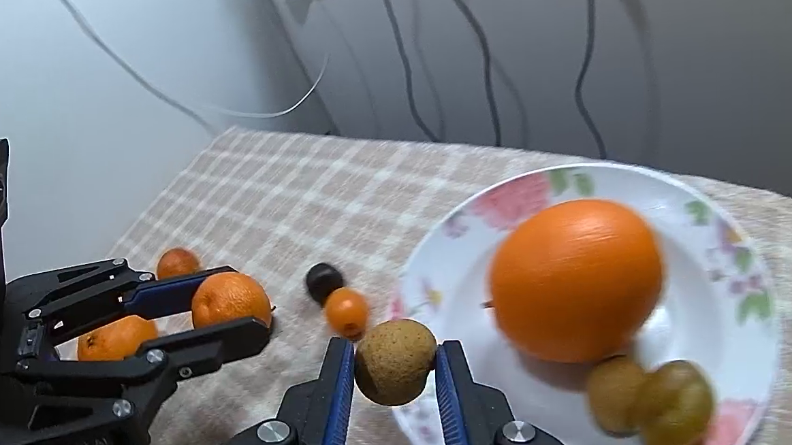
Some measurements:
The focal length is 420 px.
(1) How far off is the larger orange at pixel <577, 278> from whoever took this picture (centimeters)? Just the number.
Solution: 13.5
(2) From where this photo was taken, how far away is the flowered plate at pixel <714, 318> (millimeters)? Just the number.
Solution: 141
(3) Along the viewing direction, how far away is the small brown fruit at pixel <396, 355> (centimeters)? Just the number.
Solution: 11.4
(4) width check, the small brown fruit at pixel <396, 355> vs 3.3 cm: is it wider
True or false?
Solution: false
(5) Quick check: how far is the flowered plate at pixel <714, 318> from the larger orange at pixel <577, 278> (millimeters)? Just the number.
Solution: 79
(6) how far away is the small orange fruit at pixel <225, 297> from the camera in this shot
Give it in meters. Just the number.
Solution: 0.166
